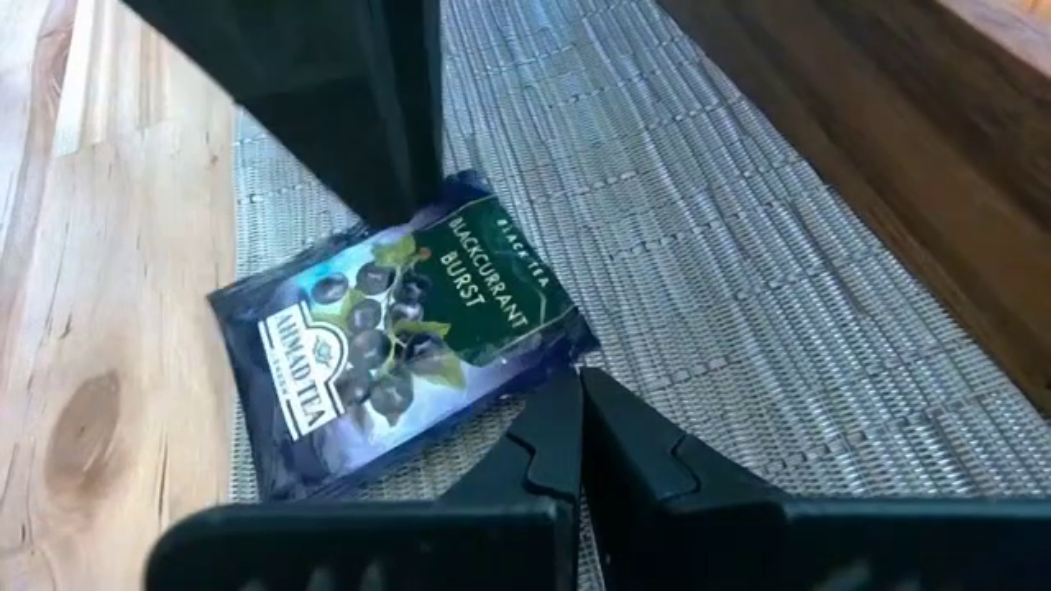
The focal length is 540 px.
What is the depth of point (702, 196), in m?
0.124
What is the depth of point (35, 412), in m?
0.123
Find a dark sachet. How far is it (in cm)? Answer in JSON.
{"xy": [414, 320], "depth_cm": 11.7}
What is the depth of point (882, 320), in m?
0.106
